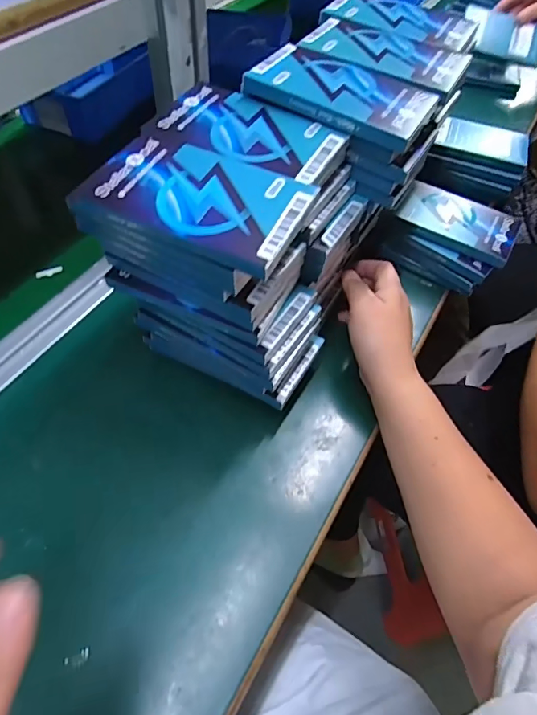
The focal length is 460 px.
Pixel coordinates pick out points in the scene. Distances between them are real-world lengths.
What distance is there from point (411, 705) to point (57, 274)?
1.872 ft

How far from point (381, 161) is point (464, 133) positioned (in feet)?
1.074

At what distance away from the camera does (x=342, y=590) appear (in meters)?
1.002

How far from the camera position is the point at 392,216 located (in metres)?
0.491

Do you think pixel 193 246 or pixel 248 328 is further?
pixel 248 328

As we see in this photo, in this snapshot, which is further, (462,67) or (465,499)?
(462,67)

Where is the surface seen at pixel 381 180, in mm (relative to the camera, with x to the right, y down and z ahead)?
(88, -138, 360)

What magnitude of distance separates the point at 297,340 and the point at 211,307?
0.074 meters

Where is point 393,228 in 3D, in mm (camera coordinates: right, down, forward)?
(135, -139, 497)

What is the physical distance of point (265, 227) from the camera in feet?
0.893

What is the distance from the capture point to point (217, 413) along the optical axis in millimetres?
399

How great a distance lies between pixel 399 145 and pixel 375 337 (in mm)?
145

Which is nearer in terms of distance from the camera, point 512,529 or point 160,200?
point 160,200

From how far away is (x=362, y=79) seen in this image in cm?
35.3

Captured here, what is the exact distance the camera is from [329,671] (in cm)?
45.0

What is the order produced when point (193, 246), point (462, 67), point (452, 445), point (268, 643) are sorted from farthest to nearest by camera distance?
1. point (462, 67)
2. point (452, 445)
3. point (268, 643)
4. point (193, 246)

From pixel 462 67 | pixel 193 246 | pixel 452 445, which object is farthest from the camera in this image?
pixel 462 67

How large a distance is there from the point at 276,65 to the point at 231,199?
0.477 feet

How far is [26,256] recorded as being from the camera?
0.780 m

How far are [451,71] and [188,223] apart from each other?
27.2 cm

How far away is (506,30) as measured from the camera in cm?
75.0

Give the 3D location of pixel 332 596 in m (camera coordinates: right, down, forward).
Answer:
(0.133, 0.497, 0.957)

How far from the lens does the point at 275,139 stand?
0.326 metres
